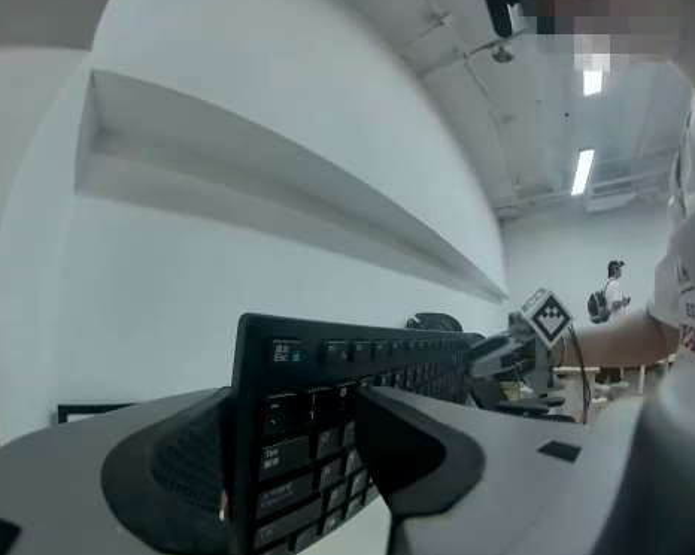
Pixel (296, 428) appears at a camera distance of 7.9 centimetres.
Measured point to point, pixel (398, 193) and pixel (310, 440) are 75.4 centimetres apart.
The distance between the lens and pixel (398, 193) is 72.7 centimetres.
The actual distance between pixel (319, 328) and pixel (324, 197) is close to 62.1 centimetres.
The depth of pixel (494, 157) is 260.3 centimetres.
